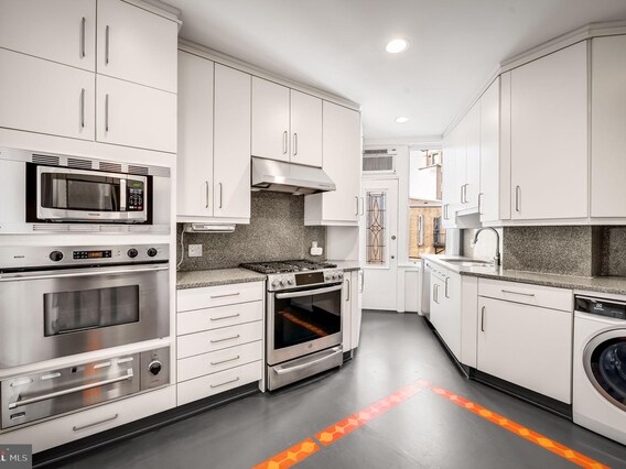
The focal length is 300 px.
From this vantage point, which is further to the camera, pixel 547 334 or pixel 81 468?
pixel 547 334

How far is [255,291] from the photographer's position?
2341 mm

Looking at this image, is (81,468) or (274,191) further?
(274,191)

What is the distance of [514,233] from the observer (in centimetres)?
289

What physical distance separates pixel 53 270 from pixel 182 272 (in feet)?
3.30

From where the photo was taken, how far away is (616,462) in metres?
1.69

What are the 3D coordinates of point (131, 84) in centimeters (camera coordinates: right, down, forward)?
(-113, -94, 182)

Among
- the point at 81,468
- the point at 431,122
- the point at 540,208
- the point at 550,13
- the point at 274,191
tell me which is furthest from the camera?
the point at 431,122

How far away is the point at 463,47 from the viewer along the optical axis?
7.81 feet

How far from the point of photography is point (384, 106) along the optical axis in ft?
11.5

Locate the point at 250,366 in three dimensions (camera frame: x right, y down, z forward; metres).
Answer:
(-0.49, 1.04, 2.33)

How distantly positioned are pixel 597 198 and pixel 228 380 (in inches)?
119

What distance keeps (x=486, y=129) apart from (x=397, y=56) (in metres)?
1.19

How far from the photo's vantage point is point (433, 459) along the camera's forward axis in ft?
5.58

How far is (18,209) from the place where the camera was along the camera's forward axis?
150 centimetres

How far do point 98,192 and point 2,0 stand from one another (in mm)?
1011

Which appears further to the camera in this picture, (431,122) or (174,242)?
(431,122)

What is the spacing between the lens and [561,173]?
233 centimetres

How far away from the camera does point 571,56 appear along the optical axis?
88.3 inches

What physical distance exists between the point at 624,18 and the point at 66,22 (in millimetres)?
3553

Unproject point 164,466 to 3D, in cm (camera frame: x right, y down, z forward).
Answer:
(-82, 128, 162)

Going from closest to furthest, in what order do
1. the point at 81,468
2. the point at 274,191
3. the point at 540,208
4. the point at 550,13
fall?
1. the point at 81,468
2. the point at 550,13
3. the point at 540,208
4. the point at 274,191

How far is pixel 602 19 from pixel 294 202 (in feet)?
9.05
